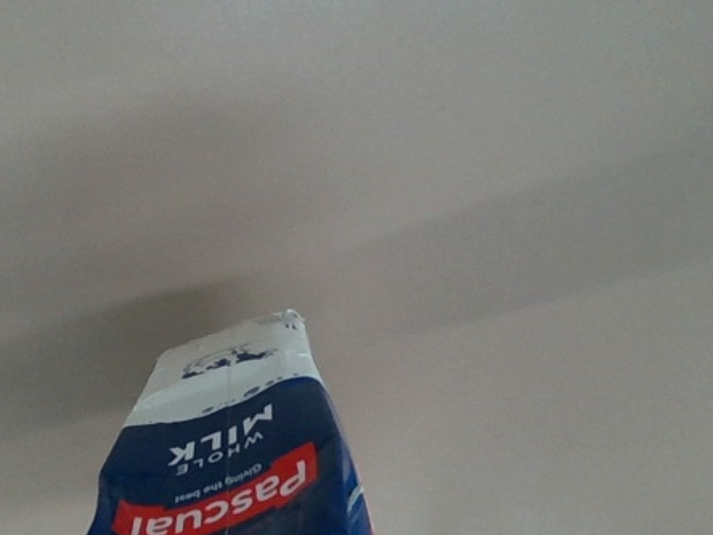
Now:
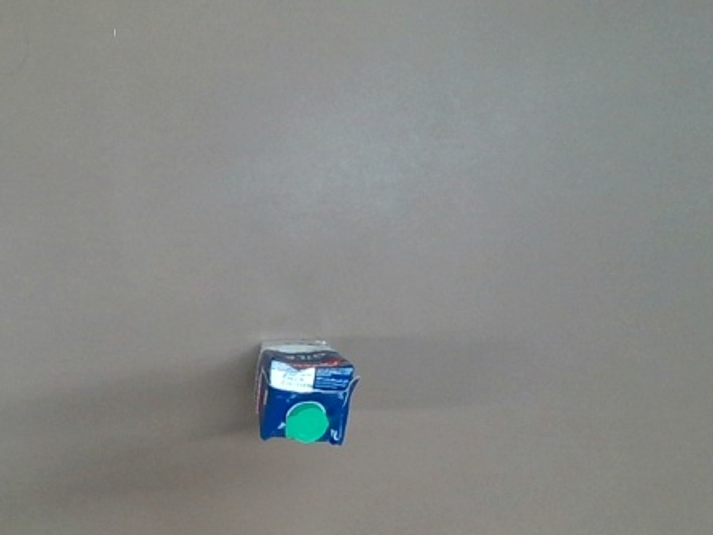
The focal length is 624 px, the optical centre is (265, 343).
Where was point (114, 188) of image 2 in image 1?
[3, 33]
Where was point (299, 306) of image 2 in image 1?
[346, 201]
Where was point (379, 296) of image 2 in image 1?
[475, 171]
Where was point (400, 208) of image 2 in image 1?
[514, 10]
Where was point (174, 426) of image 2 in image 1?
hidden
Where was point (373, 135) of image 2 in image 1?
out of view
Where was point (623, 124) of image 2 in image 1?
out of view
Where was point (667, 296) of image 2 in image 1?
out of view
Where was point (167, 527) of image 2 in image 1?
hidden
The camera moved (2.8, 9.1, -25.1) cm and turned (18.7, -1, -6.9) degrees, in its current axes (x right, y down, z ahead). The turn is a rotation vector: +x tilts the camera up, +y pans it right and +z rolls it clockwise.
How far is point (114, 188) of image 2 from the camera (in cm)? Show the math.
Match in image 1: (3, 33)
Lens distortion: small
With the camera's turn undone = (3, 33) rotated by (-18.7, 1, 6.9) degrees = (65, 235)
Parallax in x = 65 - 114 = -49 px
Pixels from centre = 65 - 265 = -200 px
Depth = (focal length * move right - pixels from centre * move ahead) / parallax = (624 * 2.8 - (-200) * (-25.1)) / (-49) = (1747.2 - 5020) / (-49) = -3272.8 / (-49) = 66.8 cm
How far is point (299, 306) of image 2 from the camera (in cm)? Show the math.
Match in image 1: (346, 201)
Lens distortion: small
With the camera's turn undone = (346, 201) rotated by (-18.7, 1, 6.9) degrees = (360, 418)
Parallax in y = 418 - 306 = 112 px
Pixels from centre = 418 - 343 = 75 px
Depth = (focal length * move down - pixels from centre * move ahead) / parallax = (624 * 9.1 - 75 * (-25.1)) / 112 = (5678.4 - (-1882.5)) / 112 = 7560.9 / 112 = 67.5 cm
